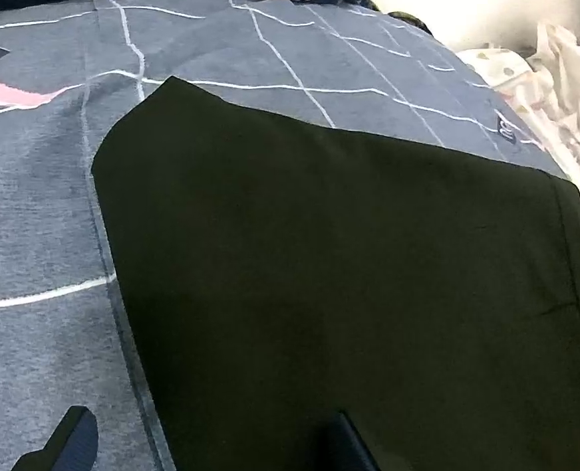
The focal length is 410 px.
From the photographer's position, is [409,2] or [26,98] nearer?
[26,98]

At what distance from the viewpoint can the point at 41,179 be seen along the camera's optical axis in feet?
0.509

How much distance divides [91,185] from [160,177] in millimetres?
36

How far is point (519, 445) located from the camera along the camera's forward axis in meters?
0.133

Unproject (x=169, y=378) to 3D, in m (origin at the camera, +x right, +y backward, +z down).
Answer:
(-0.037, -0.120, 0.045)

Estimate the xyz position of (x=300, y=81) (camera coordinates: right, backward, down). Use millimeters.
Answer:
(12, -301, -119)

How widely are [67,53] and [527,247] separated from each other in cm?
29.9

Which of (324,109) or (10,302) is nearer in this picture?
(10,302)

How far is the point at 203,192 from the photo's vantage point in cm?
15.3

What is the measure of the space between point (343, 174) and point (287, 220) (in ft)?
0.132

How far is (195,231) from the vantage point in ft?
0.472

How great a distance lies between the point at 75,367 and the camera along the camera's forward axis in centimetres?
11.6

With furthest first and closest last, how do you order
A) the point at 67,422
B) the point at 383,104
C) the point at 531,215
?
the point at 383,104
the point at 531,215
the point at 67,422

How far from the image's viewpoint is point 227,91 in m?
0.252

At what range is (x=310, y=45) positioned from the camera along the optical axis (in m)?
0.360

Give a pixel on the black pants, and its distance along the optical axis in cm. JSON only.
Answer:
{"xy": [344, 268], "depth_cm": 14.7}

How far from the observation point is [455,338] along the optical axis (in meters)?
0.150

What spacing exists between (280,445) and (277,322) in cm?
3.9
